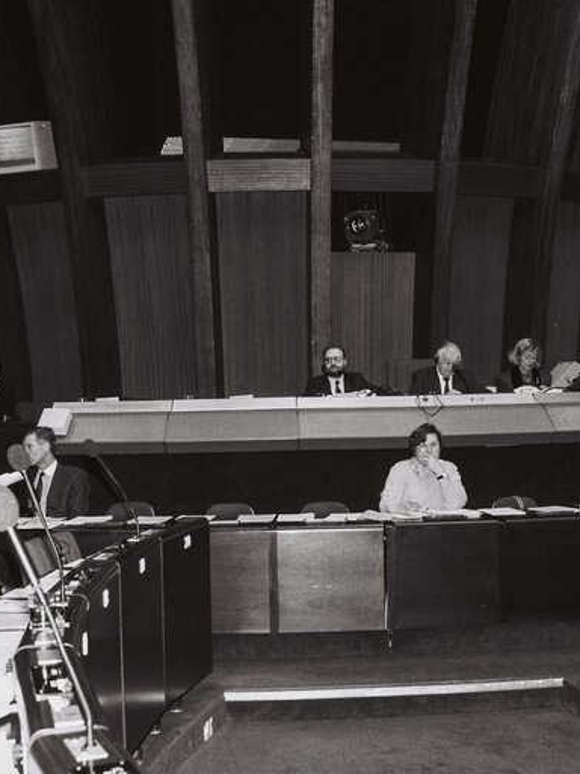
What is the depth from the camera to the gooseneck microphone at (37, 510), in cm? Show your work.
Edges: (14, 443), (59, 573)
Real size across the line of sight ≈ 29.9 cm
Apparent size = sqrt((59 - 14)^2 + (573 - 443)^2) = 138 px
Focal length ≈ 1040 px
Distance = focal length * real size / apparent size = 1040 * 29.9 / 138 = 225.3 cm
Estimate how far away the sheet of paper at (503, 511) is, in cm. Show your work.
Edges: (481, 512), (525, 511)
Real size across the line of sight ≈ 26.2 cm
Apparent size = sqrt((525 - 481)^2 + (512 - 511)^2) = 44 px
Distance = focal length * real size / apparent size = 1040 * 26.2 / 44 = 619.3 cm
